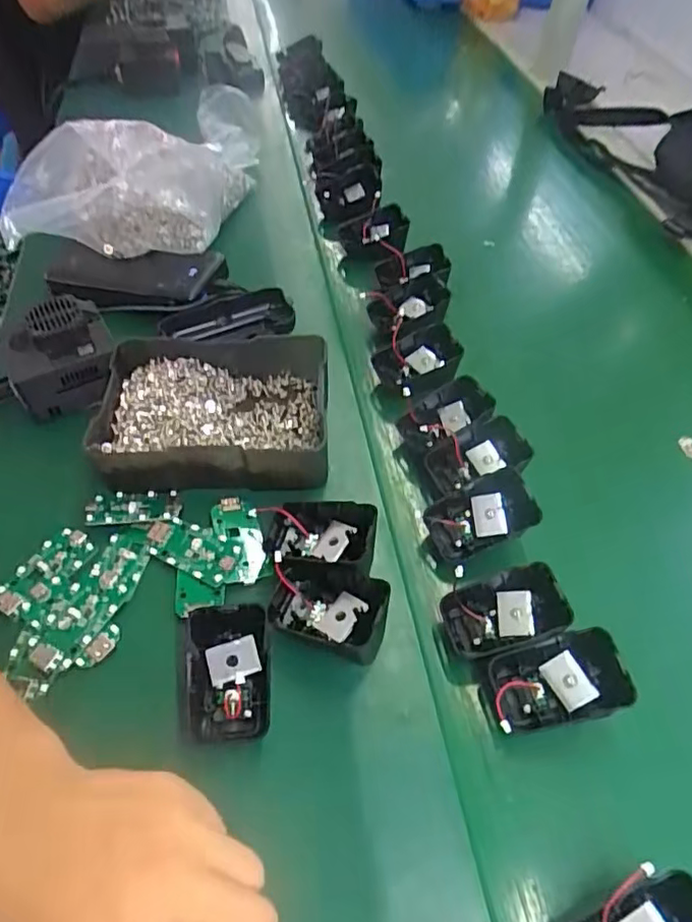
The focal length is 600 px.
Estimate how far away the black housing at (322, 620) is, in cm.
34.5
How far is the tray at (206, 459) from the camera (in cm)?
43.6
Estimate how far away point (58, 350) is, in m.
0.44
